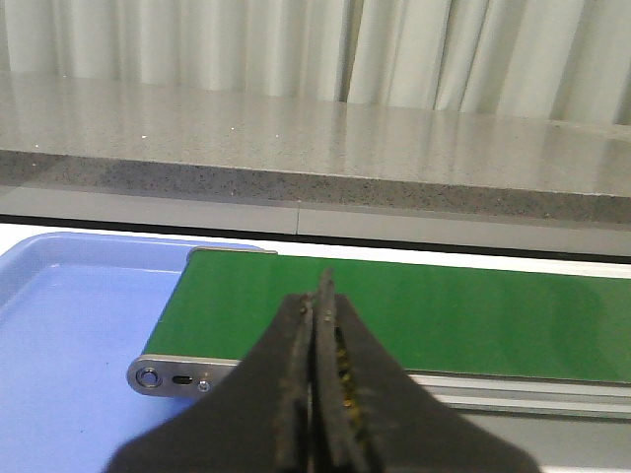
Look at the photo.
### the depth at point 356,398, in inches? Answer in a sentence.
Seen from the camera, point 356,398 lies at a depth of 2.8 in.

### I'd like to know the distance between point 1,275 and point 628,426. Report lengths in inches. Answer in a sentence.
The vector from point 1,275 to point 628,426 has a length of 20.6 in.

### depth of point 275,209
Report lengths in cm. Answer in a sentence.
Point 275,209 is at a depth of 62.0 cm.

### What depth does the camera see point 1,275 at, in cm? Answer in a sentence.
In camera coordinates, point 1,275 has a depth of 44.5 cm.

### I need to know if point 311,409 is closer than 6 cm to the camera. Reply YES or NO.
NO

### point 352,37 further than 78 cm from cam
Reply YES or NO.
YES

